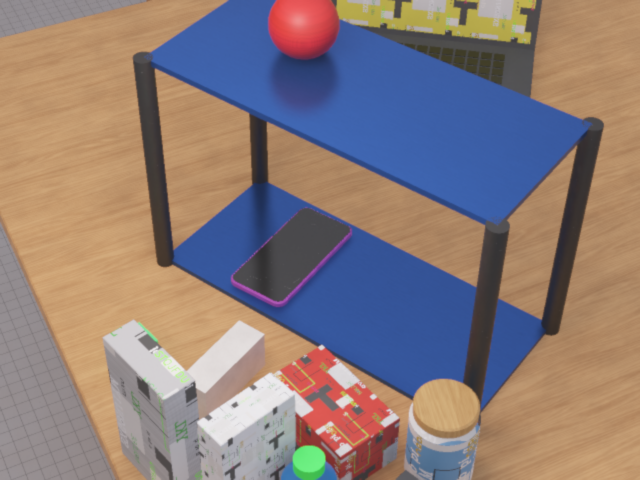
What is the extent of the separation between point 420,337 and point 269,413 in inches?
12.86

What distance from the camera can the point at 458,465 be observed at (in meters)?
1.17

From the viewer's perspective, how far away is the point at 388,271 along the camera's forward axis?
1.43 m

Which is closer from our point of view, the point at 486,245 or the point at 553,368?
the point at 486,245

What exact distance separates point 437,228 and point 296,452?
1.548ft

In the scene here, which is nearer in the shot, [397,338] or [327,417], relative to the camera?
[327,417]

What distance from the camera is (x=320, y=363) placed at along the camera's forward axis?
4.079 feet

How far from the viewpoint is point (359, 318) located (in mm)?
1373

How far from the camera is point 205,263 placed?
4.712ft

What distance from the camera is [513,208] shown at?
107.8 centimetres

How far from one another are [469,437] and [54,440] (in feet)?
3.55

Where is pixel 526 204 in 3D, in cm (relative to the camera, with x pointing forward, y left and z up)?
(153.1, -26.6, 4.6)

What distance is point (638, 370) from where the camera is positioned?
4.362ft

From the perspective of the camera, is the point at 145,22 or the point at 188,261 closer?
the point at 188,261

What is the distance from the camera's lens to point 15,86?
1.71 meters

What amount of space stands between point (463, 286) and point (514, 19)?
1.699 feet

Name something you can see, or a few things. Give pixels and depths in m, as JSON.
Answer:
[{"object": "box", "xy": [153, 406], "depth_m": 1.093}]

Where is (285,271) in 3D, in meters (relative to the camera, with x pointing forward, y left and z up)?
(1.416, 0.041, -0.037)
